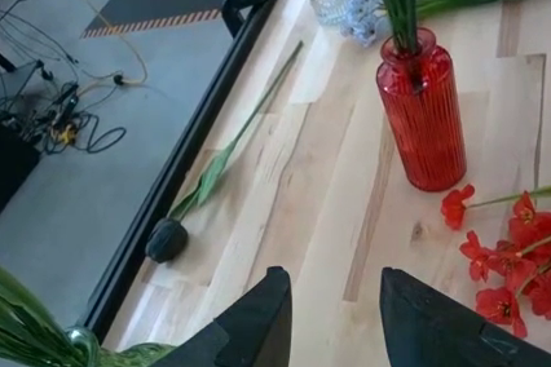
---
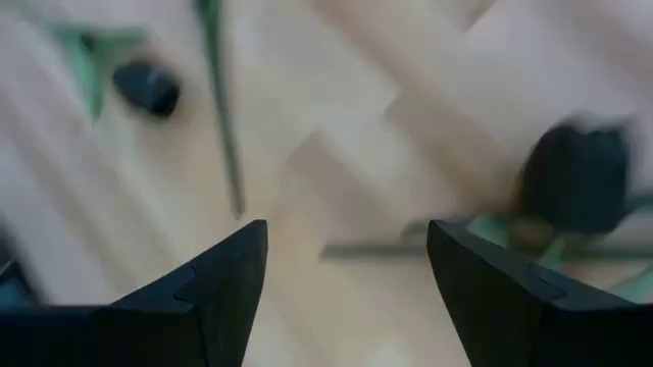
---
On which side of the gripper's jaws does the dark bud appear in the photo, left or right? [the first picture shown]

left

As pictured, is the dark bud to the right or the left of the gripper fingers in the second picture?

right

